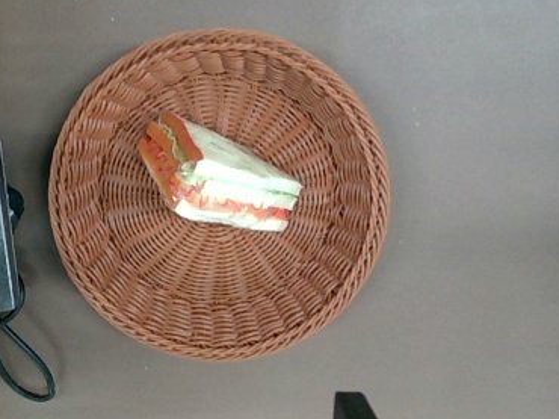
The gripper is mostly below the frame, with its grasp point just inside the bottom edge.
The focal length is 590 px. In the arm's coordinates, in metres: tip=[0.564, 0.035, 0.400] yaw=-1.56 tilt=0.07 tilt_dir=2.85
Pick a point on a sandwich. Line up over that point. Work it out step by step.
Sandwich: at (219, 179)
Where the gripper would land: (197, 199)
Gap right in the image ≈ 0.016 m
Gap up in the image ≈ 0.014 m
Image right, in the arm's axes = (cos(yaw), sin(yaw)) = (cos(-1.56), sin(-1.56)) = (0.011, -1.000)
Image up, in the arm's axes = (-sin(yaw), cos(yaw)) = (1.000, 0.011)
Move = gap right * image right + gap up * image up = 0.016 * (0.011, -1.000) + 0.014 * (1.000, 0.011) = (0.014, -0.016) m
Target = tip + move = (0.564, 0.035) + (0.014, -0.016) = (0.578, 0.019) m
Length of the move = sqrt(0.014^2 + (-0.016)^2) = 0.021 m
Lined up before moving (within 0.02 m)? 0.021 >= 0.02, so no
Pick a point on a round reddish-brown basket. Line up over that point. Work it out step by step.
Round reddish-brown basket: at (219, 297)
Where the gripper would land: (197, 199)
Gap right in the image ≈ 0.015 m
Gap up in the image ≈ -0.122 m
Image right, in the arm's axes = (cos(yaw), sin(yaw)) = (cos(-1.56), sin(-1.56)) = (0.011, -1.000)
Image up, in the arm's axes = (-sin(yaw), cos(yaw)) = (1.000, 0.011)
Move = gap right * image right + gap up * image up = 0.015 * (0.011, -1.000) + (-0.122) * (1.000, 0.011) = (-0.122, -0.016) m
Target = tip + move = (0.564, 0.035) + (-0.122, -0.016) = (0.442, 0.019) m
Length of the move = sqrt((-0.122)^2 + (-0.016)^2) = 0.123 m
Lined up before moving (within 0.02 m)? 0.123 >= 0.02, so no
